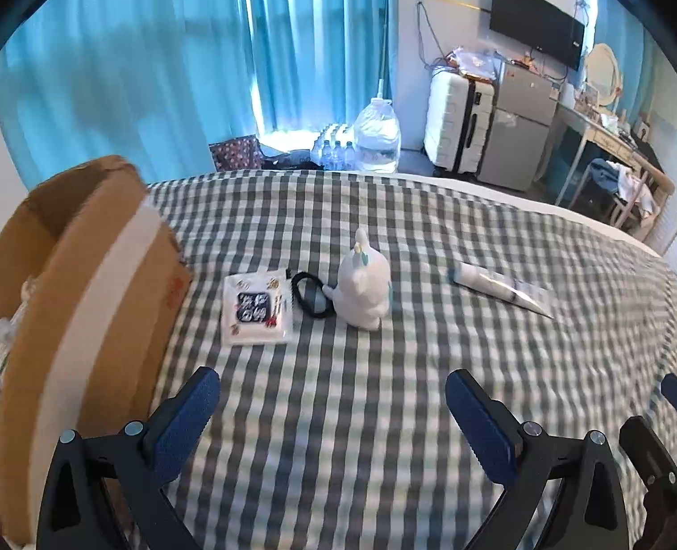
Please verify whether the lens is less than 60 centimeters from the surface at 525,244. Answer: yes
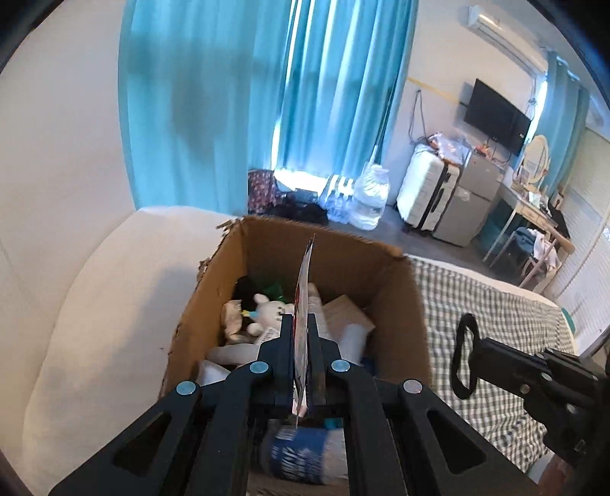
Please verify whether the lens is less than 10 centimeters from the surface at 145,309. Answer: no
